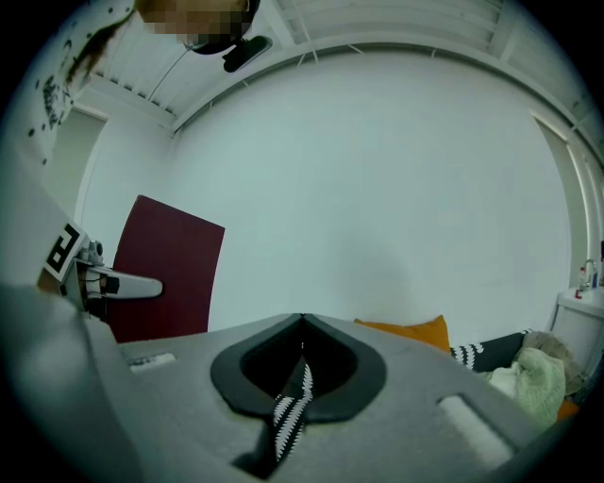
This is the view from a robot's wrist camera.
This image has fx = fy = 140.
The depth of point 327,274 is 58.2 cm.
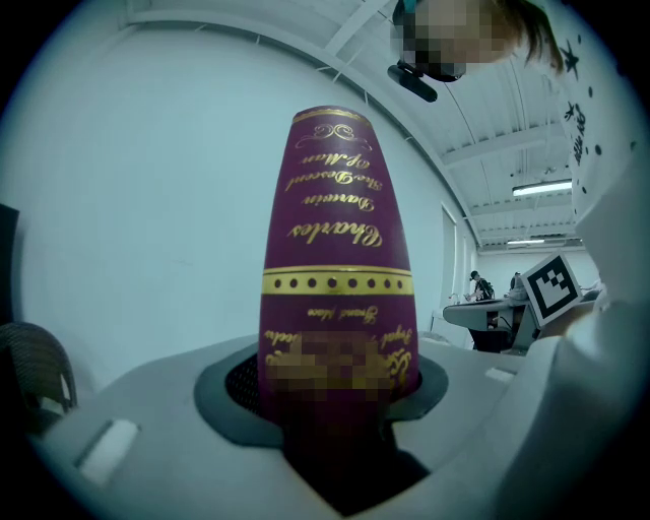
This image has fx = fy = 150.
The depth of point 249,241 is 55.9 cm.
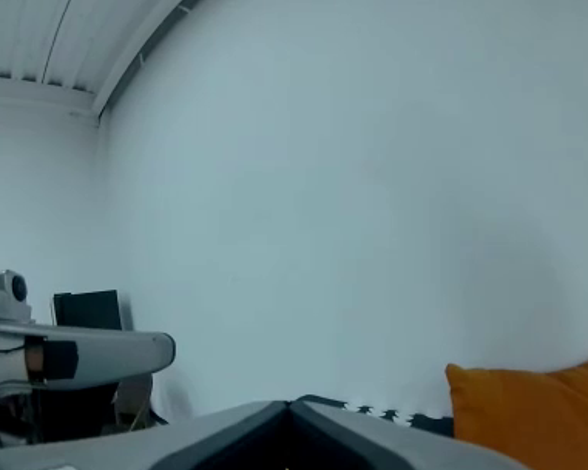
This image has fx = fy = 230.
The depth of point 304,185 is 62.7 cm.
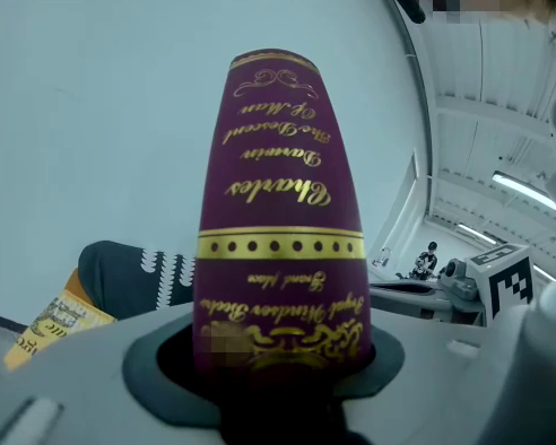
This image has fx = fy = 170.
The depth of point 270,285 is 6.1 cm.
